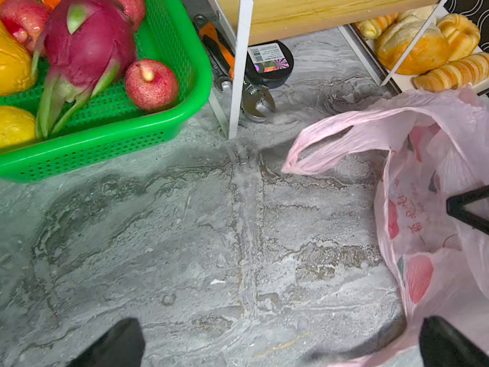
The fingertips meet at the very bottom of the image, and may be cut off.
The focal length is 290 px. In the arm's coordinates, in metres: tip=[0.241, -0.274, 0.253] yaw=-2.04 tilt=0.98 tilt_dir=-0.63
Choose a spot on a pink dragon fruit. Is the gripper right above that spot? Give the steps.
Pink dragon fruit: pixel (85, 38)
Going straight down, the gripper lands at: (227, 340)
Gap right in the image ~ -0.176 m
Gap up in the image ~ 0.265 m
Image right, in the arm's axes = (cos(yaw), sin(yaw)) = (cos(-2.04), sin(-2.04)) = (-0.452, -0.892)
Image up, in the arm's axes = (-sin(yaw), cos(yaw)) = (0.892, -0.452)
Move = gap right * image right + gap up * image up = -0.176 * (-0.452, -0.892) + 0.265 * (0.892, -0.452) = (0.316, 0.037) m
Goal = tip + move = (0.241, -0.274) + (0.316, 0.037) = (0.557, -0.237) m
Distance to move = sqrt(0.316**2 + 0.037**2) = 0.318 m
Lined up (within 0.02 m)? 0.318 >= 0.02, so no
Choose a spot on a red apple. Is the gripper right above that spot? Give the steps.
Red apple: pixel (152, 87)
Going straight down, the gripper lands at: (227, 340)
Gap right in the image ~ -0.109 m
Gap up in the image ~ 0.241 m
Image right, in the arm's axes = (cos(yaw), sin(yaw)) = (cos(-2.04), sin(-2.04)) = (-0.452, -0.892)
Image up, in the arm's axes = (-sin(yaw), cos(yaw)) = (0.892, -0.452)
Move = gap right * image right + gap up * image up = -0.109 * (-0.452, -0.892) + 0.241 * (0.892, -0.452) = (0.264, -0.012) m
Goal = tip + move = (0.241, -0.274) + (0.264, -0.012) = (0.505, -0.286) m
Distance to move = sqrt(0.264**2 + (-0.012)**2) = 0.264 m
Lined up (within 0.02 m)? 0.264 >= 0.02, so no
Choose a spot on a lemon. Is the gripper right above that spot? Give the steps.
Lemon: pixel (1, 127)
Going straight down, the gripper lands at: (227, 340)
Gap right in the image ~ -0.232 m
Gap up in the image ~ 0.170 m
Image right, in the arm's axes = (cos(yaw), sin(yaw)) = (cos(-2.04), sin(-2.04)) = (-0.452, -0.892)
Image up, in the arm's axes = (-sin(yaw), cos(yaw)) = (0.892, -0.452)
Move = gap right * image right + gap up * image up = -0.232 * (-0.452, -0.892) + 0.170 * (0.892, -0.452) = (0.257, 0.130) m
Goal = tip + move = (0.241, -0.274) + (0.257, 0.130) = (0.498, -0.144) m
Distance to move = sqrt(0.257**2 + 0.130**2) = 0.288 m
Lined up (within 0.02 m)? 0.288 >= 0.02, so no
